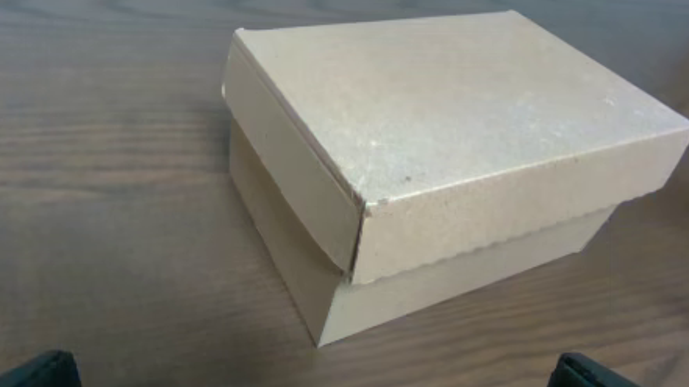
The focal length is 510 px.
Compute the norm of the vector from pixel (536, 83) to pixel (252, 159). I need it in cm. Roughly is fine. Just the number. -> 15
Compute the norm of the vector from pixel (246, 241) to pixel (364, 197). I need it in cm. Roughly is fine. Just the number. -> 13
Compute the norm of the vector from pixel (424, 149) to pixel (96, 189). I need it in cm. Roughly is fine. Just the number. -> 20
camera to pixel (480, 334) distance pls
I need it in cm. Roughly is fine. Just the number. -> 28
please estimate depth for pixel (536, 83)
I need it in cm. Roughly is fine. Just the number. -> 27
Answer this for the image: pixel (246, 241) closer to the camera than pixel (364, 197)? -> No
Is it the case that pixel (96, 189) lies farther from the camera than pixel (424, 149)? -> Yes
